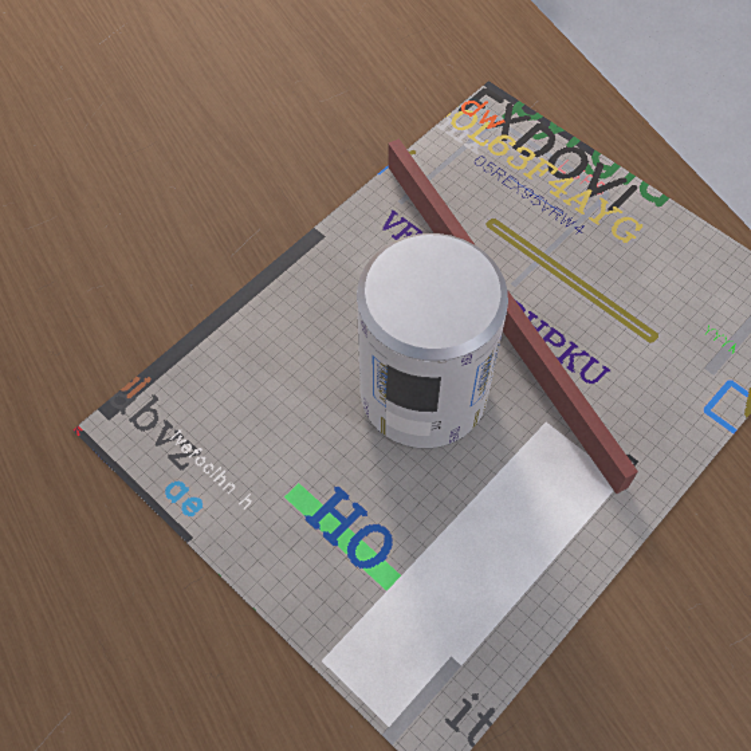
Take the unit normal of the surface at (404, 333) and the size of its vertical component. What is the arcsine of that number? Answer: approximately 89°
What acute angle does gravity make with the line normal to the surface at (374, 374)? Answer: approximately 90°
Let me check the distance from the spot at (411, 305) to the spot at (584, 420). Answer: approximately 13.2 cm
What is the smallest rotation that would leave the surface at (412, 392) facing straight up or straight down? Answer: approximately 90°
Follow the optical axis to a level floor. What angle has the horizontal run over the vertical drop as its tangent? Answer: approximately 28°
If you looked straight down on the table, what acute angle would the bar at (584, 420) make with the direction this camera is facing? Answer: approximately 28°
